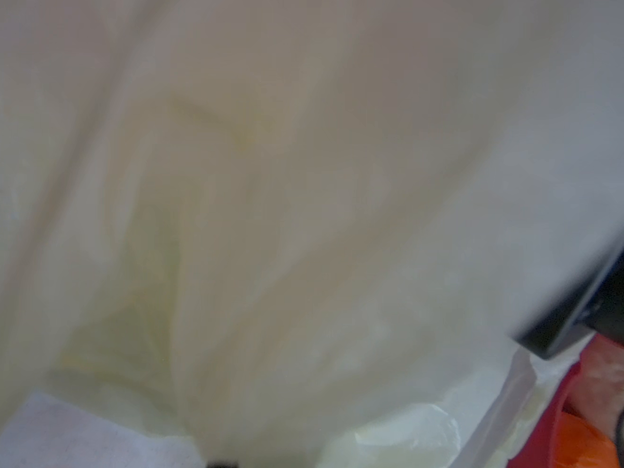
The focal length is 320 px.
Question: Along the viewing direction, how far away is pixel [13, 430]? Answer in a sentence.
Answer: The depth of pixel [13, 430] is 102 millimeters.

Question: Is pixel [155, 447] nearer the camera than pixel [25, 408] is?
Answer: No.

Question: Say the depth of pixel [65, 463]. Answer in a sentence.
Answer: Pixel [65, 463] has a depth from the camera of 110 millimeters.

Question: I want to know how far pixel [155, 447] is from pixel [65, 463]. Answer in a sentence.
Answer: As the crow flies, pixel [155, 447] to pixel [65, 463] is 33 millimeters.

